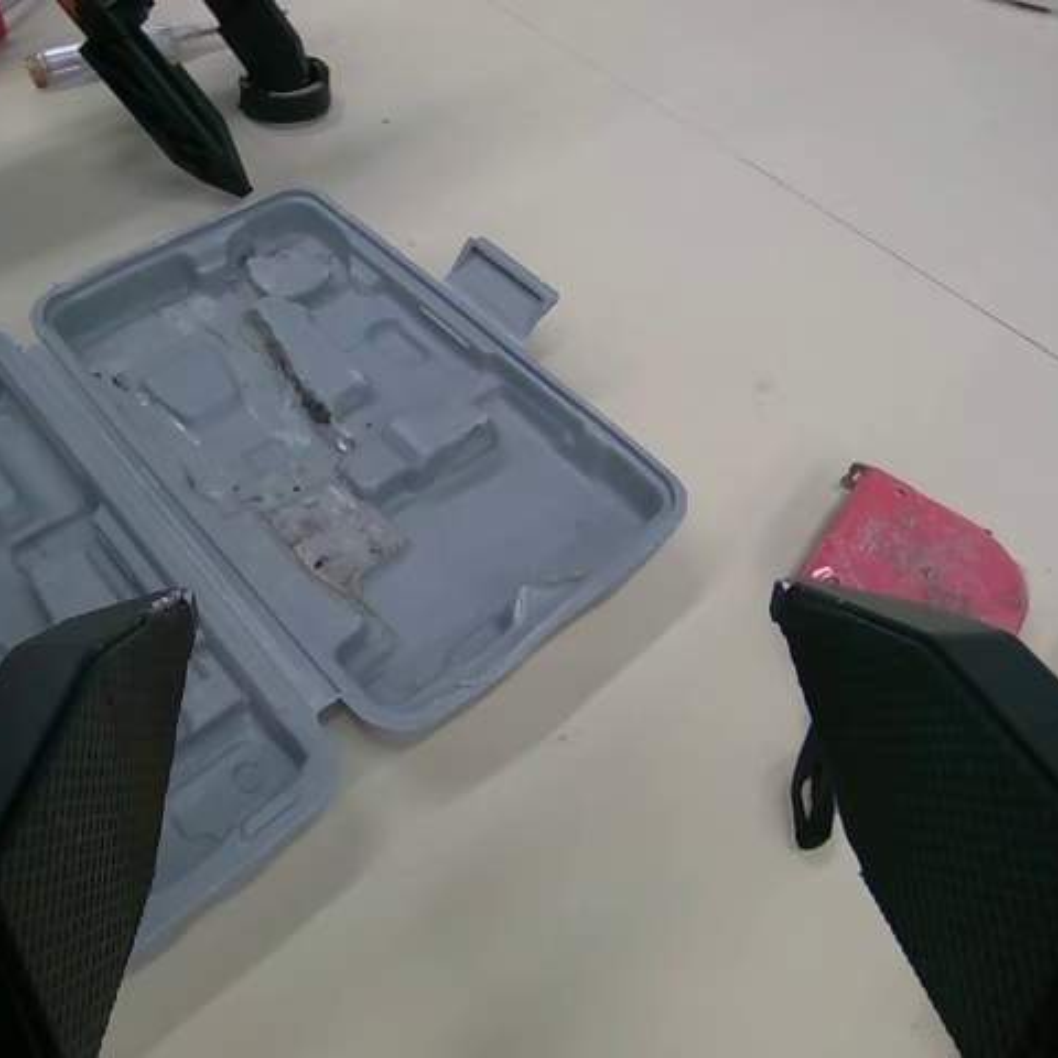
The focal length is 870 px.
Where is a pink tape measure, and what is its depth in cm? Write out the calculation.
Pixel: (918, 552)
Opposite edges: (832, 521), (1022, 570)
Size in pixels = √((1022 - 832)² + (570 - 521)²) = 196 px
Real size ≈ 5.4 cm
Depth = focal length × real size / size in pixels = 870 × 5.4 / 196 = 24.0 cm
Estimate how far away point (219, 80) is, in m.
0.42
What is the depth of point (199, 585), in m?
0.23
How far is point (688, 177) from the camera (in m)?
0.38
